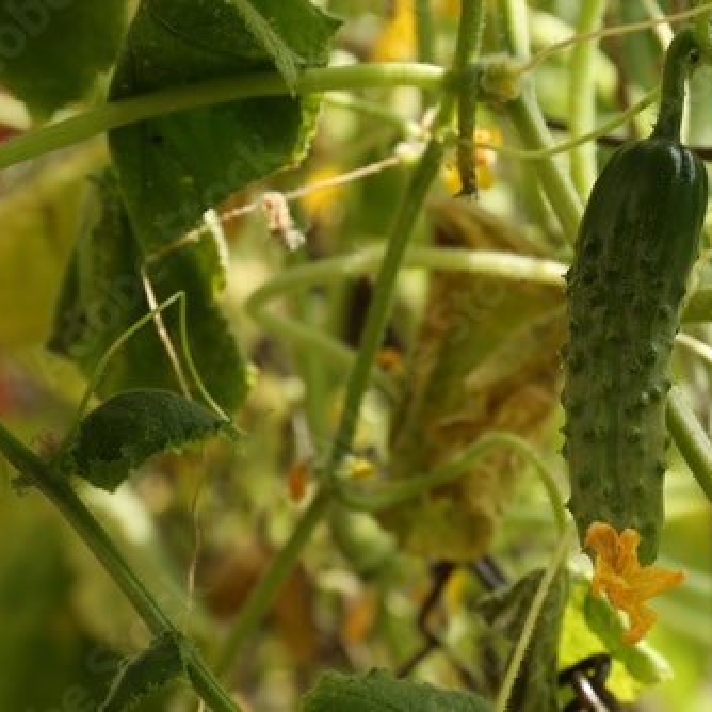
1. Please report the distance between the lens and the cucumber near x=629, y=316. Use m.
0.542 m
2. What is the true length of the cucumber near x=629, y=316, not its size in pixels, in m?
0.117 m
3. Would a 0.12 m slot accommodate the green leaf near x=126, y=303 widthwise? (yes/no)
yes
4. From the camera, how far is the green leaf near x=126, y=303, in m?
0.686 m
